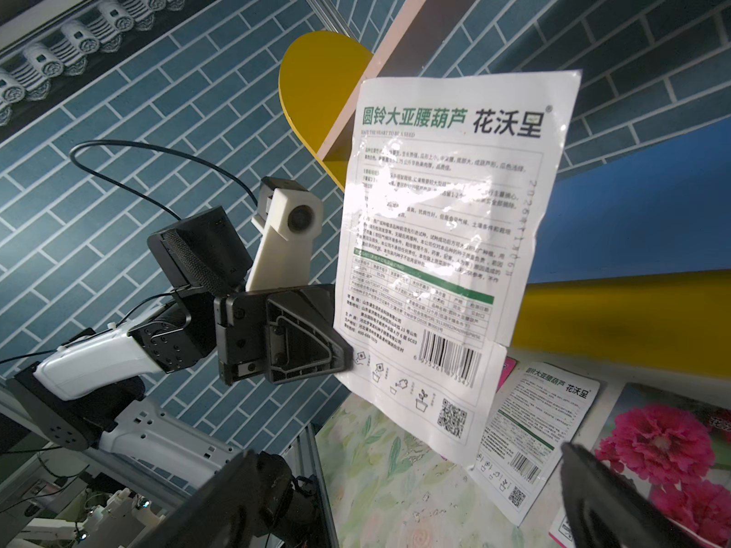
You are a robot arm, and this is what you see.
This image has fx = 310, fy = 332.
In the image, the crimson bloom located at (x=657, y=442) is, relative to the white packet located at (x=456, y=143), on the right.
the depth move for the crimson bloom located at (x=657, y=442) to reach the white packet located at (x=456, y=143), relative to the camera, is closer
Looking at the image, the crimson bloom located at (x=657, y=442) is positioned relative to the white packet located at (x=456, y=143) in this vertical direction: down.
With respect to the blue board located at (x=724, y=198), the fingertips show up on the left side of the frame.
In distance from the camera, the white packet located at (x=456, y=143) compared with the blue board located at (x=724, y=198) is closer.
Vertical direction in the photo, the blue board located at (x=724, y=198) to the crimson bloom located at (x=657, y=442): down.
